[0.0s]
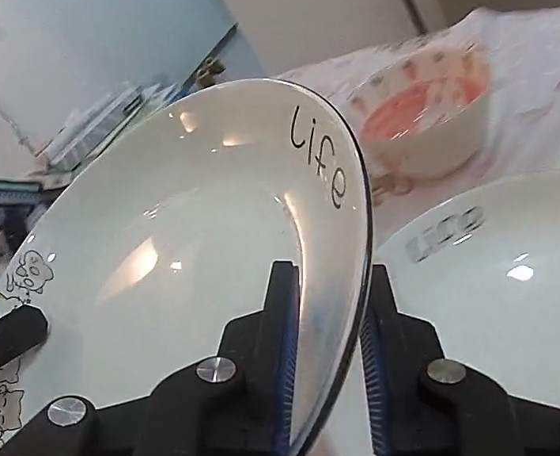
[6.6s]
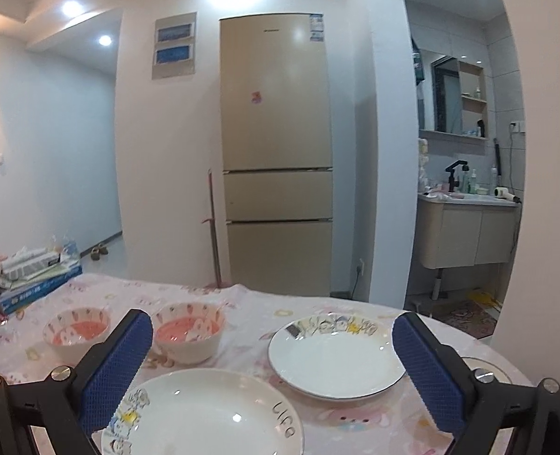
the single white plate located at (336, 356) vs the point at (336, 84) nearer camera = the single white plate located at (336, 356)
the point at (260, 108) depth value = 50.0 inches
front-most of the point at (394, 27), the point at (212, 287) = the point at (394, 27)
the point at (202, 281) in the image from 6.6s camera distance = 77.9 inches
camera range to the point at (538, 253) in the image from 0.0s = 9.7 inches
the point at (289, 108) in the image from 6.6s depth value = 49.9 inches
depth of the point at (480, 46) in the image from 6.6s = 60.9 inches
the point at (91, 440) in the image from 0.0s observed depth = 2.8 inches
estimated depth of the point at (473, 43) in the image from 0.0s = 17.8 inches
